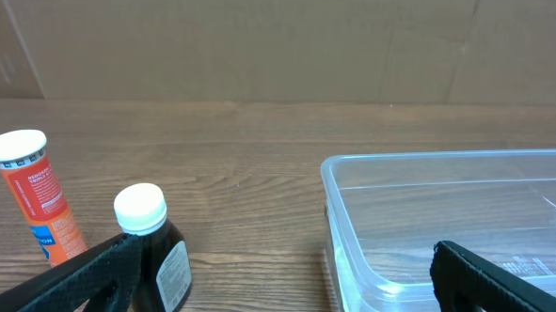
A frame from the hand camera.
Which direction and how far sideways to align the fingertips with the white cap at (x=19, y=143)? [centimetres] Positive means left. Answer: +18
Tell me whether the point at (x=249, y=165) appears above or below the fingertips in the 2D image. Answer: Above
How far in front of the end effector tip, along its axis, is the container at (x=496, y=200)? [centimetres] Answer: 18
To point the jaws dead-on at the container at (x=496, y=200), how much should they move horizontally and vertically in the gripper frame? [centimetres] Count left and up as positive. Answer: -21, -11
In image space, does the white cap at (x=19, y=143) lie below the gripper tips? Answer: No
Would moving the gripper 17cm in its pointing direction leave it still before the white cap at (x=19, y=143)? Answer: No
